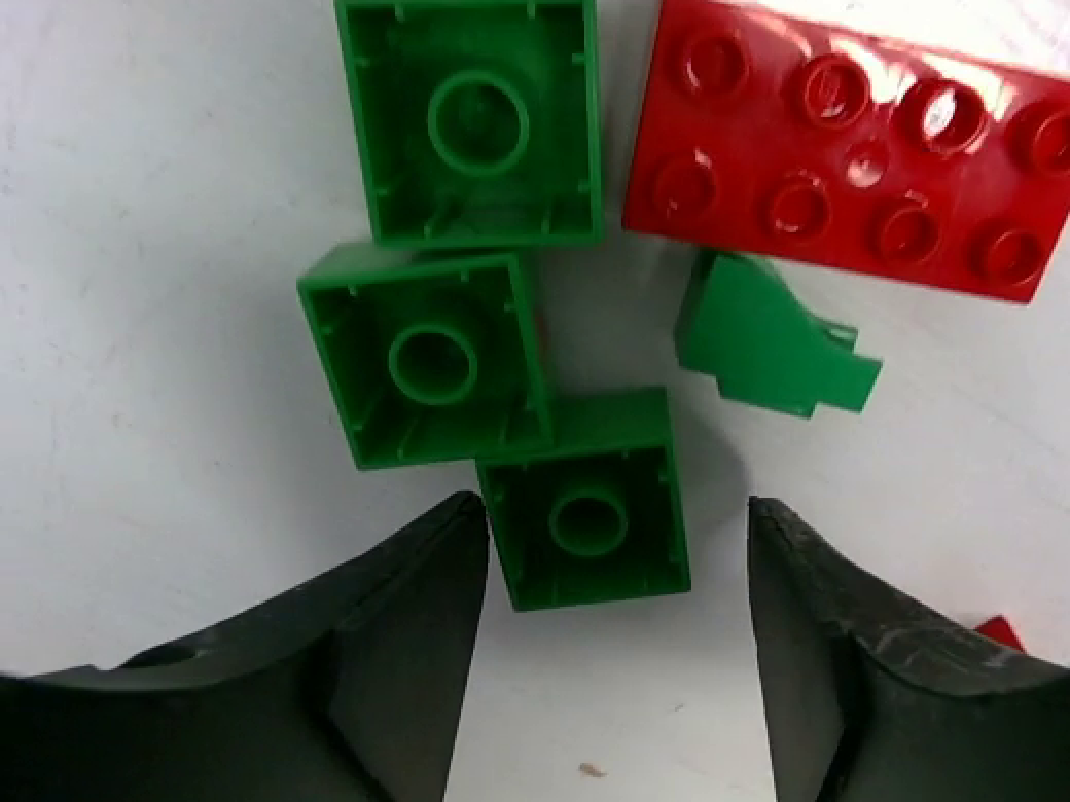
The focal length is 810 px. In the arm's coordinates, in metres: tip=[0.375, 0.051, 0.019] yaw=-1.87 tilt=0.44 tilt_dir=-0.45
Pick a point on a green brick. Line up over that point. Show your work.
Green brick: pixel (587, 508)
Where the gripper would land: (614, 514)
Gap right in the image: about -0.004 m
Gap up in the image: about 0.006 m
Image right, in the arm's axes = (cos(yaw), sin(yaw)) = (cos(-1.87), sin(-1.87)) = (-0.295, -0.956)
Image up, in the arm's axes = (-sin(yaw), cos(yaw)) = (0.956, -0.295)
Move = gap right * image right + gap up * image up = -0.004 * (-0.295, -0.956) + 0.006 * (0.956, -0.295) = (0.007, 0.002) m
Target = tip + move = (0.375, 0.051) + (0.007, 0.002) = (0.382, 0.053) m
Distance to move = sqrt(0.007^2 + 0.002^2) = 0.007 m
Already lined up (within 0.02 m)? 0.007 < 0.02, so yes
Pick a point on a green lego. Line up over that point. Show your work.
Green lego: pixel (474, 87)
Where the gripper would land: (614, 514)
Gap right in the image: about -0.018 m
Gap up in the image: about 0.073 m
Image right, in the arm's axes = (cos(yaw), sin(yaw)) = (cos(-1.87), sin(-1.87)) = (-0.295, -0.956)
Image up, in the arm's axes = (-sin(yaw), cos(yaw)) = (0.956, -0.295)
Move = gap right * image right + gap up * image up = -0.018 * (-0.295, -0.956) + 0.073 * (0.956, -0.295) = (0.075, -0.004) m
Target = tip + move = (0.375, 0.051) + (0.075, -0.004) = (0.450, 0.047) m
Distance to move = sqrt(0.075^2 + (-0.004)^2) = 0.075 m
Already lined up (within 0.02 m)? 0.075 >= 0.02, so no
